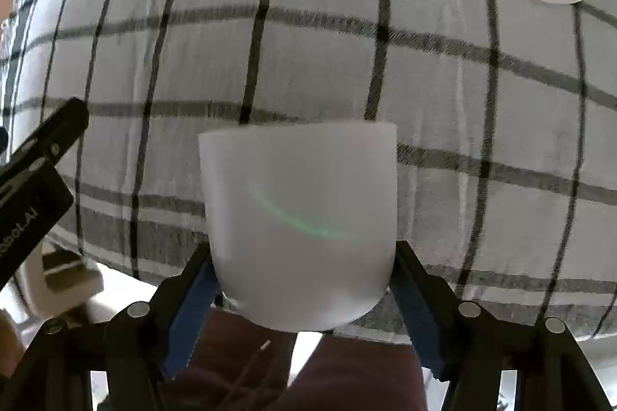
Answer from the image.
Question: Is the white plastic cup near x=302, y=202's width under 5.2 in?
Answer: Yes

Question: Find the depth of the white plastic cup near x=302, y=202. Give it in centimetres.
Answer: 8.5 cm

